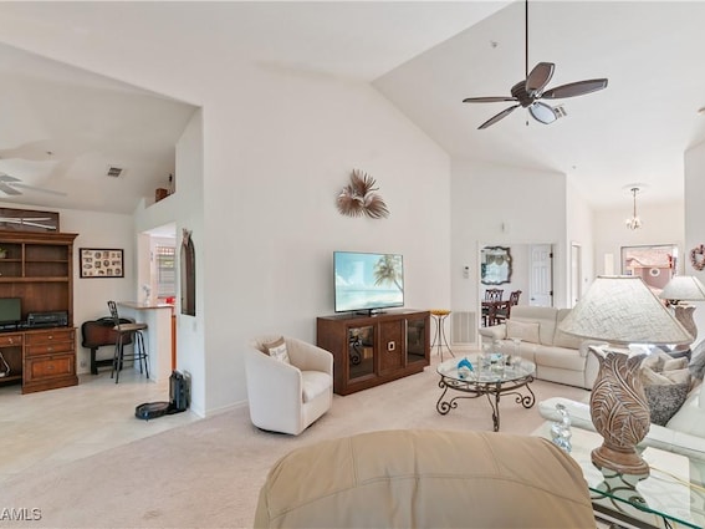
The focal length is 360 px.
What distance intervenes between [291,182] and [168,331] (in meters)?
2.68

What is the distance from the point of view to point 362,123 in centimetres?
524

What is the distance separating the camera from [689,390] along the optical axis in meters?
2.29

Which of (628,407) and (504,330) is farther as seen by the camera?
(504,330)

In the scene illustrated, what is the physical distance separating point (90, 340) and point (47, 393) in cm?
98

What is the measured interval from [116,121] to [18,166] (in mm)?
1636

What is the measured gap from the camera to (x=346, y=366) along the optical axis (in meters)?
4.19

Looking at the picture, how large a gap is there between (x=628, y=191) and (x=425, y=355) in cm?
541

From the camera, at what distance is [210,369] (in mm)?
3657

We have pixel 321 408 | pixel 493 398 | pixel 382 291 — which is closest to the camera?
pixel 321 408

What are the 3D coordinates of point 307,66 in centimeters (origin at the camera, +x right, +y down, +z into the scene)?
(-54, -237, 435)

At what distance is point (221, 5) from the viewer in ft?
9.81

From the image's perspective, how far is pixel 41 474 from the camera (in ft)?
8.51

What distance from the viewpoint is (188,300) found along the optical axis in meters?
4.00

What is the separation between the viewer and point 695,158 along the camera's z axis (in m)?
5.23

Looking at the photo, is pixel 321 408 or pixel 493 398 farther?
pixel 493 398

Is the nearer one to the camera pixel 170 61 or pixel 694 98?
pixel 170 61

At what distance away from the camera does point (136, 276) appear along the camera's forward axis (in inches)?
230

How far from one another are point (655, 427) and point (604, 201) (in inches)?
288

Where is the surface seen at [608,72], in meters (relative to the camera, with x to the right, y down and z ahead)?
(2.76, -2.06, 3.89)

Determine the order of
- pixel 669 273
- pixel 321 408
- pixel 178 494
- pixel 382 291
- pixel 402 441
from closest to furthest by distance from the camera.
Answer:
pixel 402 441, pixel 178 494, pixel 321 408, pixel 382 291, pixel 669 273

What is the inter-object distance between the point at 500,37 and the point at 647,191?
17.5ft

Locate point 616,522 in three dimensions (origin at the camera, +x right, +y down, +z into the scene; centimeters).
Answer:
(109, 107, 150)
